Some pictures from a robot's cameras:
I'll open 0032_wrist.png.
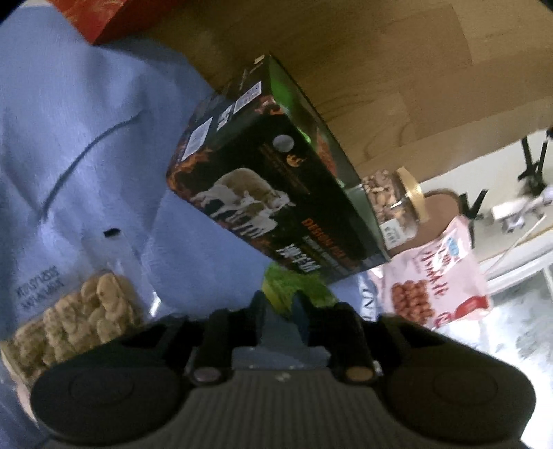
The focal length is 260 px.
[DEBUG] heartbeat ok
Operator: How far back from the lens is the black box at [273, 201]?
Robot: approx. 159 millimeters
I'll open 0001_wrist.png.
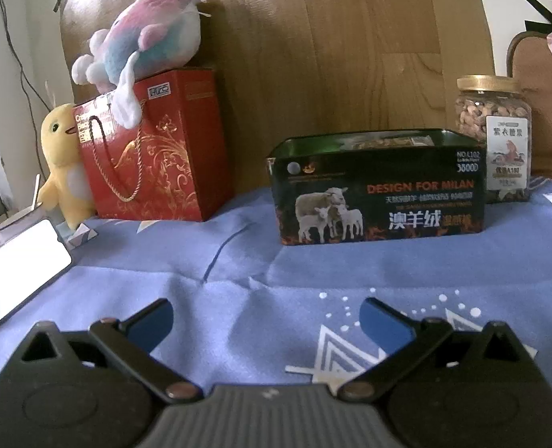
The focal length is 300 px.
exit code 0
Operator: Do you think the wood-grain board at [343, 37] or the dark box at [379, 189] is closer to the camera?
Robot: the dark box
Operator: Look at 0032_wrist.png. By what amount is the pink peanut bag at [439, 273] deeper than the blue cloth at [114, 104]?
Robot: approx. 302 millimeters
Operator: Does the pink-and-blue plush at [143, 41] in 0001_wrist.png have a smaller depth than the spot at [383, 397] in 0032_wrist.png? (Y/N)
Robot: N
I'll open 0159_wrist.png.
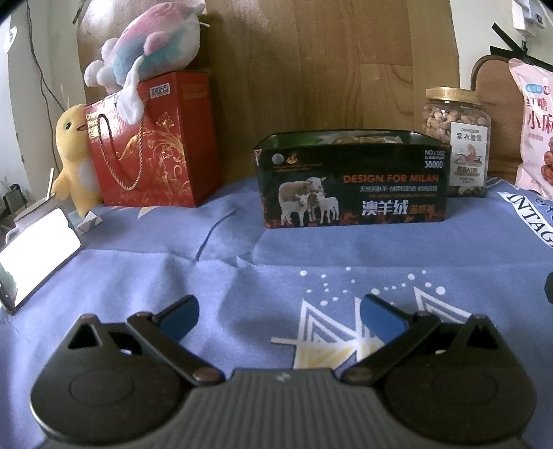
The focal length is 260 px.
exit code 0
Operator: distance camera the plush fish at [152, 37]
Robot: approx. 211 millimeters
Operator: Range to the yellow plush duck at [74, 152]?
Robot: approx. 325 millimeters
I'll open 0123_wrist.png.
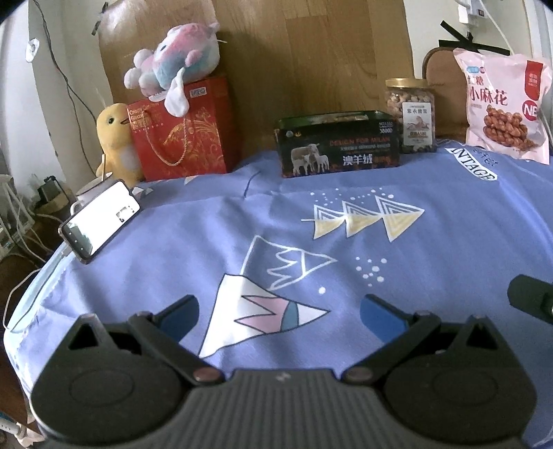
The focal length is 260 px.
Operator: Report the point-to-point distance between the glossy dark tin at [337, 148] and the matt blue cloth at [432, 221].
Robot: approx. 194 millimeters
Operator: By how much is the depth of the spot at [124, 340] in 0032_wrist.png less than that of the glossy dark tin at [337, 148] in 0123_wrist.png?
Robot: 314 millimeters
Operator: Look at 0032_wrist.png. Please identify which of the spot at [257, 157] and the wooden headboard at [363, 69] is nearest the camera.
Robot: the spot at [257, 157]
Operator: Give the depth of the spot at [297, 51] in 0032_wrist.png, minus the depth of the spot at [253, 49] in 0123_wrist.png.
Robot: -206 millimeters
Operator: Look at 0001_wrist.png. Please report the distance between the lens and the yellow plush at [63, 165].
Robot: approx. 388 millimeters
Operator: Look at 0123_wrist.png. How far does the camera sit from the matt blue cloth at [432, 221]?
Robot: approx. 253 millimeters
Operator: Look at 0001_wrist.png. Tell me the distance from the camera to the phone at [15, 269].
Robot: approx. 246 millimeters
